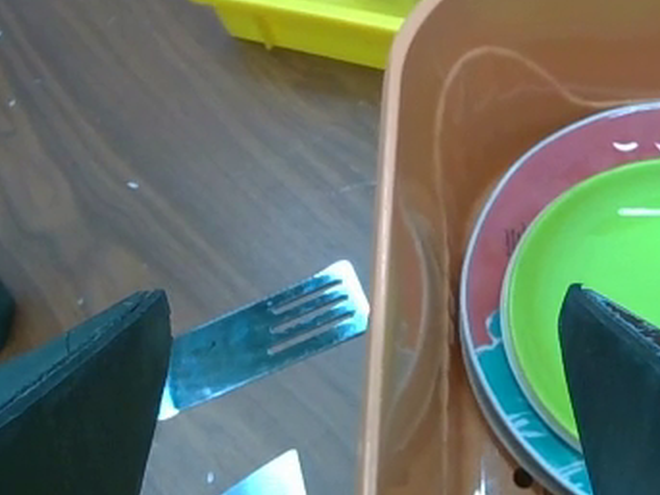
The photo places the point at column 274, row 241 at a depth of 18.8 inches.
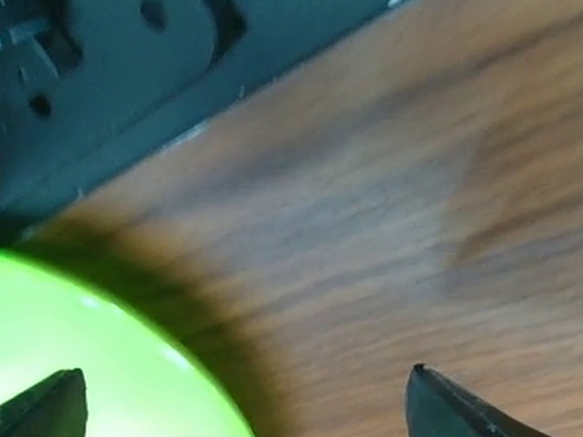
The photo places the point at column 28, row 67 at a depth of 6.1 inches.
